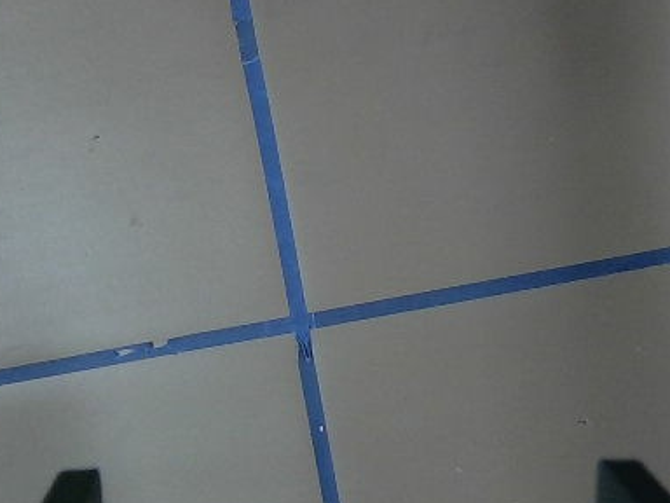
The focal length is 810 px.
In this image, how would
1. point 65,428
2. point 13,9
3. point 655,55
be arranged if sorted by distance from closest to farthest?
point 13,9 < point 655,55 < point 65,428

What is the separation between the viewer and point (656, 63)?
45.5cm

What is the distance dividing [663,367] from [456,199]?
0.166 metres

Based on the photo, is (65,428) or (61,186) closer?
(61,186)

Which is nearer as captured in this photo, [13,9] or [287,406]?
[13,9]

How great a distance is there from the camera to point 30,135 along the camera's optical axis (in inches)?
17.31

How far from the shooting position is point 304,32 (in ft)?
1.428

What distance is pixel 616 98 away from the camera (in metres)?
0.459

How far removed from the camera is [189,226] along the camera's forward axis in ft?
1.513

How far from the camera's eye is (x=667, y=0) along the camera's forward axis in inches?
17.53

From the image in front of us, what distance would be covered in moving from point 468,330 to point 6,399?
0.279 meters

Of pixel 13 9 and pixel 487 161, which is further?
pixel 487 161

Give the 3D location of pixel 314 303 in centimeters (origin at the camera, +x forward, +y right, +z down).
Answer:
(48.0, -1.2, 3.0)

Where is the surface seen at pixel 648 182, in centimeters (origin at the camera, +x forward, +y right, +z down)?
(47.4, 17.9, -4.0)

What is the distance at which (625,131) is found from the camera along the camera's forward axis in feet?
1.523

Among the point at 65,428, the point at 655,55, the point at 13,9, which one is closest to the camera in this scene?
the point at 13,9

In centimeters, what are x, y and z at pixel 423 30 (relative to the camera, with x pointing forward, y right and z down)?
(44.0, 4.8, -12.1)

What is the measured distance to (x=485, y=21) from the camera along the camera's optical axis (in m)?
0.441

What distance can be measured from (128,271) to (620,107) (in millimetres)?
294

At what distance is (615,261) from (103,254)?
11.68 inches

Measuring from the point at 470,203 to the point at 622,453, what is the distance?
188 millimetres

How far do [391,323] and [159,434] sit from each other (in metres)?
0.156

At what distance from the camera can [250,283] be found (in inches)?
18.65
